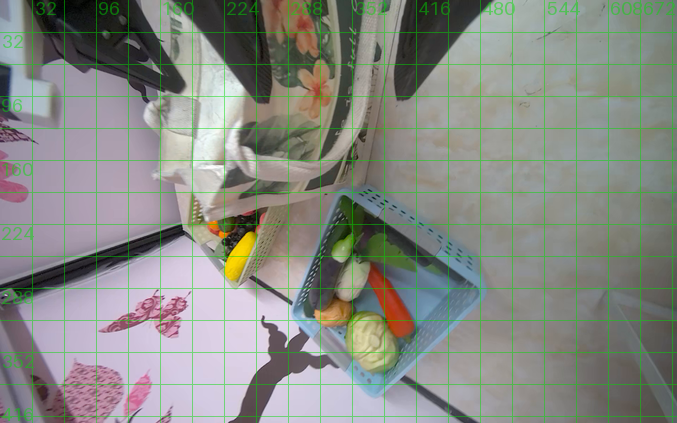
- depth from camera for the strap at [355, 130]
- I'd estimate 23.5 centimetres.
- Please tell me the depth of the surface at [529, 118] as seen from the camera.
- The camera is 25.6 centimetres from the surface at [529, 118].
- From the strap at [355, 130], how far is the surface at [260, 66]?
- That's roughly 17.2 centimetres.
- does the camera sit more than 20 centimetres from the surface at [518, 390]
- yep
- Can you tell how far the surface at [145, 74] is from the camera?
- It's 23.1 centimetres away.
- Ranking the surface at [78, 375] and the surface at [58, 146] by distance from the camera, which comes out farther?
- The surface at [58, 146] is further away.
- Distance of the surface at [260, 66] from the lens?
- 7.3 centimetres from the camera.
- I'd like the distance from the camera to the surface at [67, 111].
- It's roughly 56.0 centimetres from the lens.
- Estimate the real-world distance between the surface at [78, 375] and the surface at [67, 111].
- They're about 55.2 centimetres apart.
